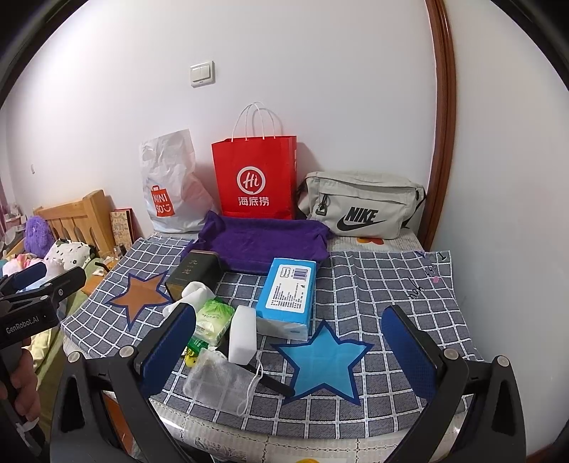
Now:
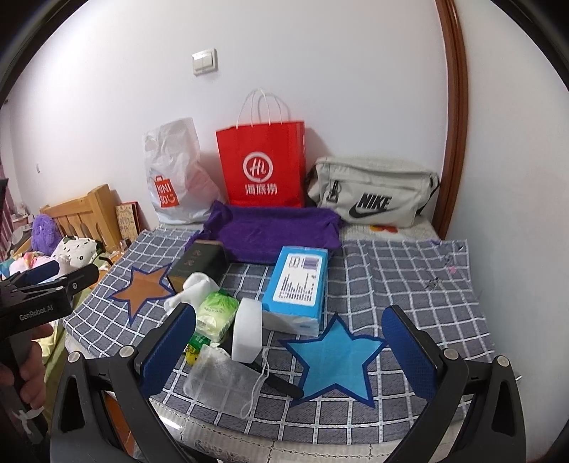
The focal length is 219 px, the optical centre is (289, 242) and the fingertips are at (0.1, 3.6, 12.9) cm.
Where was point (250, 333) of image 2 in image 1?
[246, 337]
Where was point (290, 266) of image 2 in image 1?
[281, 276]
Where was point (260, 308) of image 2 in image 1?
[254, 314]
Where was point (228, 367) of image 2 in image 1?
[225, 369]
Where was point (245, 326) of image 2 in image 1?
[241, 331]
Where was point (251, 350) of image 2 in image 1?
[246, 353]
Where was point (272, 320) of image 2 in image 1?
[265, 325]
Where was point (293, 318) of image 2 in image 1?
[284, 324]
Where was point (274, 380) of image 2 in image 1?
[267, 380]
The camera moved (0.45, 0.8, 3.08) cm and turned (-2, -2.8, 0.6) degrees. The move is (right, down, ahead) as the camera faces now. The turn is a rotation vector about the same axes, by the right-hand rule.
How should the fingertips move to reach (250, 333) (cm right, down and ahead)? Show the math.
In image 1: (246, 337)
Lens distortion: small
Corrected for the turn = (246, 337) rotated by (2, 2.8, -0.6) degrees = (258, 328)
Disparity in x = 258 − 250 = 8 px, too small to triangulate
Estimated depth ≈ 26.0 cm
Right of the camera ≈ -4.9 cm
Down from the camera ≈ 11.6 cm
Offset = (right, down, depth) − fingertips = (-4.9, 11.6, 26.0) − (0.1, 3.6, 12.9) = (-5.0, 8.0, 13.1) cm
Between the fingers? no
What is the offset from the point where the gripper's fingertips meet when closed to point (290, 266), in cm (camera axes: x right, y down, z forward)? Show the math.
In image 1: (281, 276)
Lens distortion: small
Corrected for the turn = (281, 276) rotated by (2, 2.8, -0.6) degrees = (292, 268)
Disparity in x = 292 − 290 = 2 px, too small to triangulate
Estimated depth ≈ 37.9 cm
Right of the camera ≈ 0.1 cm
Down from the camera ≈ 4.3 cm
Offset = (right, down, depth) − fingertips = (0.1, 4.3, 37.9) − (0.1, 3.6, 12.9) = (0.0, 0.7, 25.0) cm
Between the fingers? no
